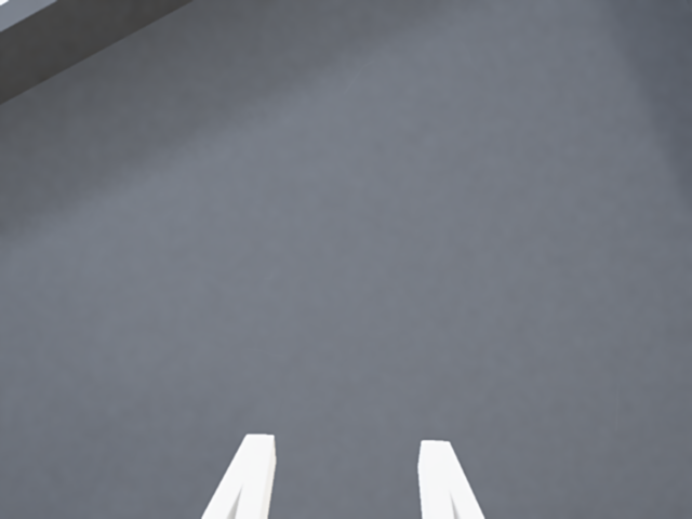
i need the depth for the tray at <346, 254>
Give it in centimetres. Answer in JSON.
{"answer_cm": 14.5}
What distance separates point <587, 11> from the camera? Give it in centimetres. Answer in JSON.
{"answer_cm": 13.7}
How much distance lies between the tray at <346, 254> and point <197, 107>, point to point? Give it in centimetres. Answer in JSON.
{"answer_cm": 5.2}
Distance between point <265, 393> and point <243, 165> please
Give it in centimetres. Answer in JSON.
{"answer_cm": 5.8}
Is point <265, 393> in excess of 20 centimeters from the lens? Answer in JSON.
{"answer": false}
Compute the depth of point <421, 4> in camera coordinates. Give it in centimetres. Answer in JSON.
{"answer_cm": 13.8}
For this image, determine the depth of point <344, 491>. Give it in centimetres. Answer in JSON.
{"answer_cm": 15.2}
